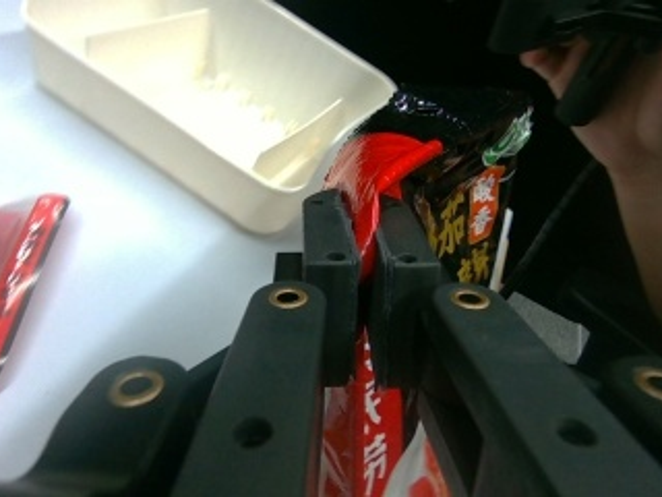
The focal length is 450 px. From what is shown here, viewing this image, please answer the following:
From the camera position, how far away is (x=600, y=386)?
0.205 feet

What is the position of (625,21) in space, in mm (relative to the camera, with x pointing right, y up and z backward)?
(124, 95, -189)

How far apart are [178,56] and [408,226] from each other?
0.342 meters

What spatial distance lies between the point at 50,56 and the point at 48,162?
0.233 feet

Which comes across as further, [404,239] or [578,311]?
[578,311]

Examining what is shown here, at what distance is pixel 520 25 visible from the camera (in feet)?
0.594

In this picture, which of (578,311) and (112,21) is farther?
(578,311)

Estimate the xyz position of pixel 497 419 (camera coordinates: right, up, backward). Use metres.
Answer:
(0.020, -0.021, -0.055)

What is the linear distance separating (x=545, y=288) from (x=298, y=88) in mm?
301

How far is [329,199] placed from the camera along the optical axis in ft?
0.372

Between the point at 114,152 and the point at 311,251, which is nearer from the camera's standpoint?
the point at 311,251

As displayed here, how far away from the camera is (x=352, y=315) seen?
86 millimetres

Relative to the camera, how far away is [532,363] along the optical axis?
0.202ft

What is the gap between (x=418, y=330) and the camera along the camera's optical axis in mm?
81

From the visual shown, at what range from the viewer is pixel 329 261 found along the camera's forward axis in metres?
0.083

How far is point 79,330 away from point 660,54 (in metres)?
0.324

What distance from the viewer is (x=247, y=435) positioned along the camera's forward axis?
0.052m

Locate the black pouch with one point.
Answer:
[462,195]
